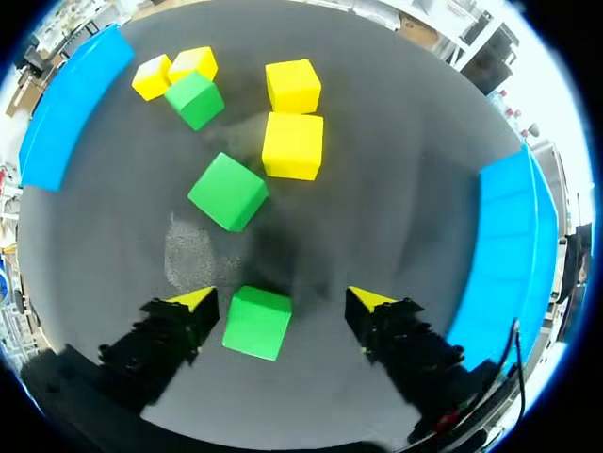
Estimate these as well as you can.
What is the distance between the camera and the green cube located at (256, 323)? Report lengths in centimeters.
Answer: Its depth is about 8.7 cm.
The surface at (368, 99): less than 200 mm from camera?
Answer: yes
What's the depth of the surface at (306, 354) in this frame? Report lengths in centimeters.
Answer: It's about 10.9 cm away.
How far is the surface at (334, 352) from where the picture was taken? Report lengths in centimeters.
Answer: I'd say 10.9 cm.
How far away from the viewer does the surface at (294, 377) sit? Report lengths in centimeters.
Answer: Estimated at 10.7 cm.
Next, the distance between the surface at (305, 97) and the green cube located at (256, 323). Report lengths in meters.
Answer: 0.133 m
